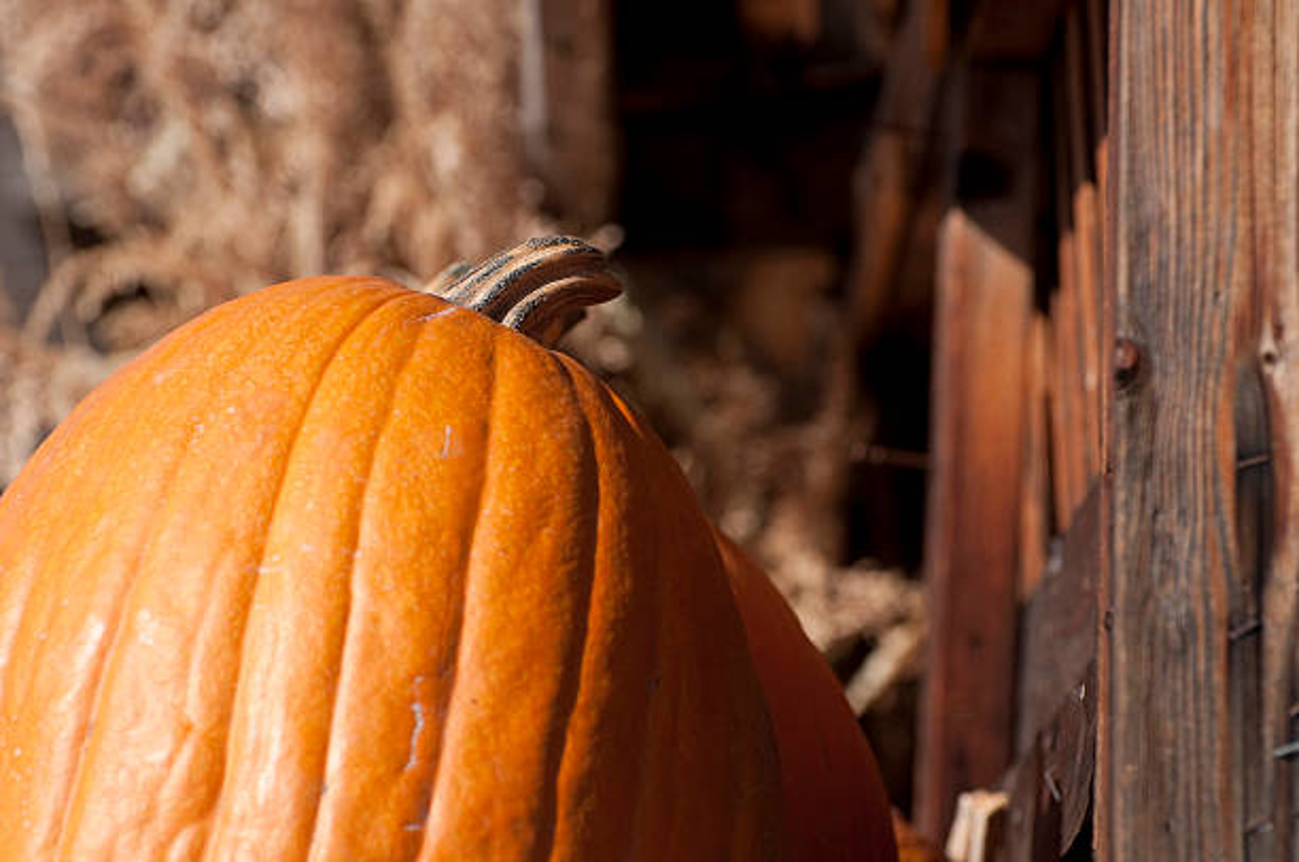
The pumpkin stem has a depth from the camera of 30 inches.
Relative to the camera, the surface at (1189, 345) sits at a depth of 23 inches.
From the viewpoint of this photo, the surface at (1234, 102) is 23 inches away.
